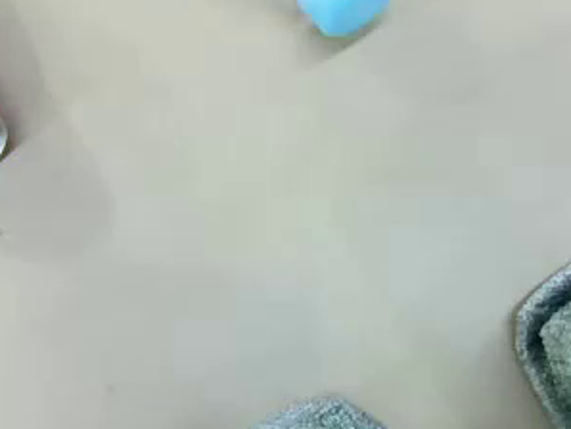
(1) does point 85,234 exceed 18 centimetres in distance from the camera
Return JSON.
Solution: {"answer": true}
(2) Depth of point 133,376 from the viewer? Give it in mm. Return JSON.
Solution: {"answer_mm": 247}
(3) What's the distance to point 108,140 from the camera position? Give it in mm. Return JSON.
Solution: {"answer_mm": 268}
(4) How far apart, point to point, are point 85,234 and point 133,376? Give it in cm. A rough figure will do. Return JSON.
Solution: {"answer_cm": 6}
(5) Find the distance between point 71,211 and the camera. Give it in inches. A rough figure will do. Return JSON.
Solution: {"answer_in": 10}
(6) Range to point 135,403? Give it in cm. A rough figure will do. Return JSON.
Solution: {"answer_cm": 25}
